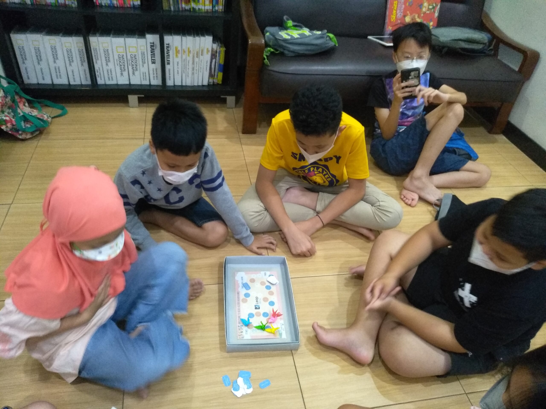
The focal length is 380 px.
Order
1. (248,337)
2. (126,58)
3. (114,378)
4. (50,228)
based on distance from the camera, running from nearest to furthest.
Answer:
(50,228), (114,378), (248,337), (126,58)

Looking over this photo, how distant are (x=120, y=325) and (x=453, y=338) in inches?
36.0

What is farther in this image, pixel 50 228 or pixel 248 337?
pixel 248 337

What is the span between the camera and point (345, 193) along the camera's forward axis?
144 cm

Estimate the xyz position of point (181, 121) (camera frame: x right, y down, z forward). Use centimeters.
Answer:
(-23, -21, 98)

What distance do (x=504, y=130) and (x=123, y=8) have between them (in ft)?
7.26

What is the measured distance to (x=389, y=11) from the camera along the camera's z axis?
85.1 inches

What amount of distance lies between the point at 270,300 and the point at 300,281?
0.15 meters

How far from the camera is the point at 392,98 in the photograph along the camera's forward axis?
1796mm

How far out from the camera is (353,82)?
1861mm

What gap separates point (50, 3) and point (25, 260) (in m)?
1.61

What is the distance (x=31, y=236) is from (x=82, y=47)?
111 cm

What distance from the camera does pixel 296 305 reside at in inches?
49.3

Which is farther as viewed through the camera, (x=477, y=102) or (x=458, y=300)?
(x=477, y=102)

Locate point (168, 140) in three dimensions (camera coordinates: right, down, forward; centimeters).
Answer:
(-27, -16, 98)

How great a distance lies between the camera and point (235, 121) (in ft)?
6.98

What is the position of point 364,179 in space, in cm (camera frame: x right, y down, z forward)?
(33, -9, 140)

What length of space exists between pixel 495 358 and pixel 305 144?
0.79 m

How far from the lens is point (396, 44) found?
1674 millimetres

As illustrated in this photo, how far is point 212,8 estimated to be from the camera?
1979 millimetres

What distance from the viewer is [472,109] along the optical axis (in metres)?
2.48

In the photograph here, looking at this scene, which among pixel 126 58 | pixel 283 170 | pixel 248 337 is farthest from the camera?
pixel 126 58

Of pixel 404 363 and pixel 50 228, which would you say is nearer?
pixel 50 228
